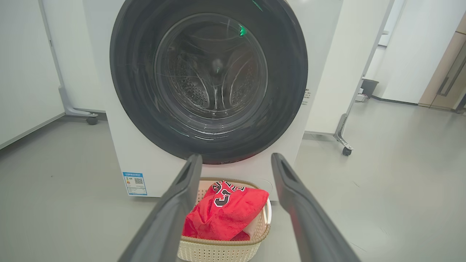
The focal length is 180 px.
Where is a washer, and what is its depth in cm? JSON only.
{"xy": [209, 64], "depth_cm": 49.9}
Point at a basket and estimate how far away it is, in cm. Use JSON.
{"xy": [198, 250], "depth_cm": 44.4}
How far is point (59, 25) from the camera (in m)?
0.827
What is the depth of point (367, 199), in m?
0.767
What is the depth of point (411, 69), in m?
2.557
